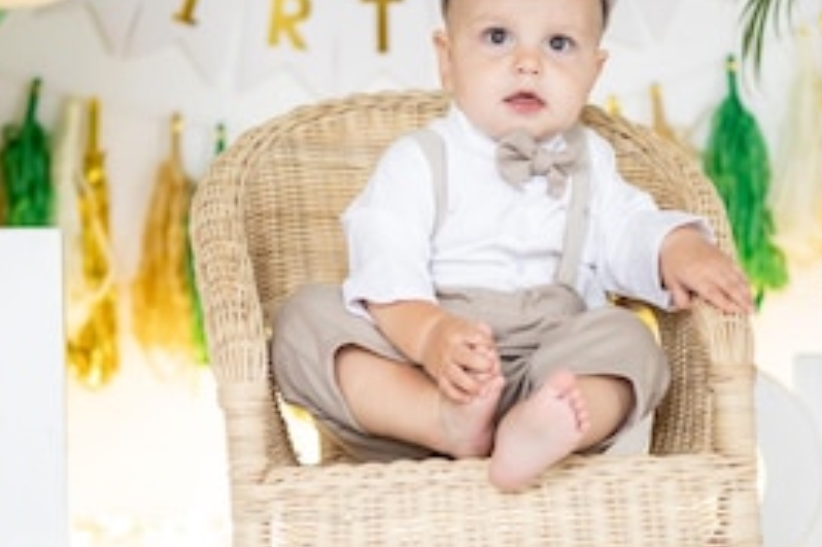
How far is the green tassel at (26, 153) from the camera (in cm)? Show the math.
Endpoints: (33, 79), (44, 227)
Physical size ~ 24.4 cm
Apparent size = sqrt((44 - 33)**2 + (227 - 79)**2) = 148 px
Focal length ~ 2170 px
Distance from the camera = focal length * physical size / apparent size = 2170 * 24.4 / 148 = 357.8 cm
